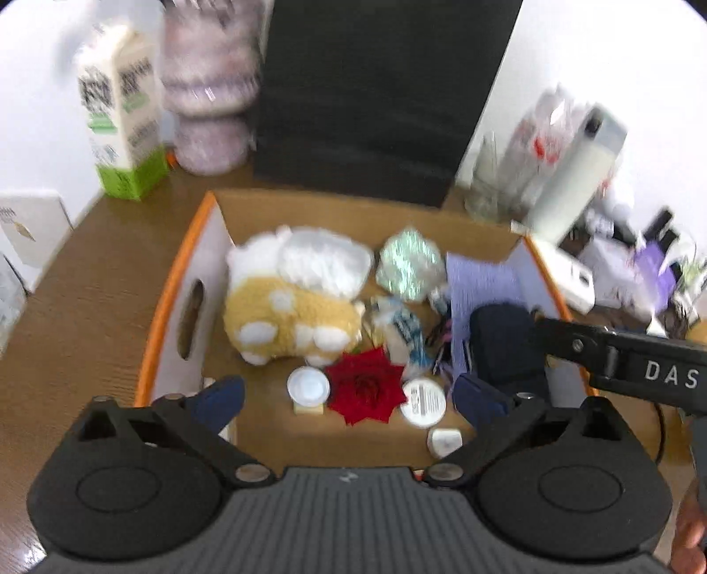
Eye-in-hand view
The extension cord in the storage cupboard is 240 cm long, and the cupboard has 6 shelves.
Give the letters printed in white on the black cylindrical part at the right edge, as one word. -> DAS
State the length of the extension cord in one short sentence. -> The extension cord is 240 cm long.
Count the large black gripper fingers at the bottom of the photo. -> Two fingers
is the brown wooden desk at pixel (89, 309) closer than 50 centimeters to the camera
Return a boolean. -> True
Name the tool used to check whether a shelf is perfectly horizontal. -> A spirit level
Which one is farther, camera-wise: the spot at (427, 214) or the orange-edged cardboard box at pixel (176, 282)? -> spot at (427, 214)
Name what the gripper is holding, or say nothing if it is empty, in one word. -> Nothing
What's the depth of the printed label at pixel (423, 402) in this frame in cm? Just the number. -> 25
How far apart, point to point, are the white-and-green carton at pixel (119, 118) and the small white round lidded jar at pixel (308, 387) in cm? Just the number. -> 34
